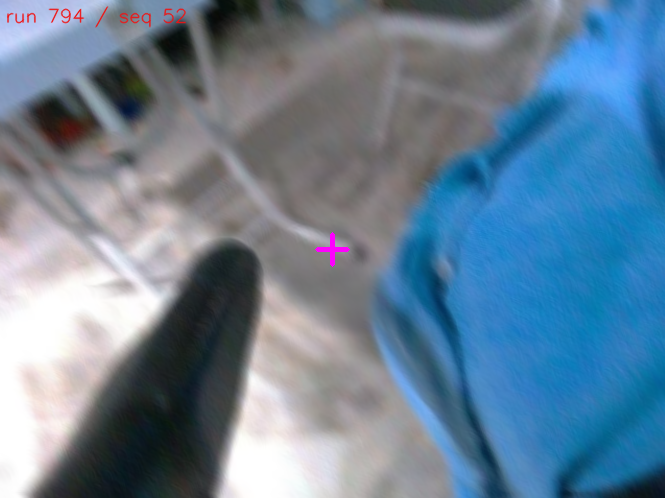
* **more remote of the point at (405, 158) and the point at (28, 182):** the point at (405, 158)
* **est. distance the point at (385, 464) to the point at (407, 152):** 811 millimeters
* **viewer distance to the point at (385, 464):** 773 millimeters
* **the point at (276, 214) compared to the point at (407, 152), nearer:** the point at (276, 214)
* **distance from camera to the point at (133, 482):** 71 millimeters
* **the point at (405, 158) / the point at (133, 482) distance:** 1200 millimeters
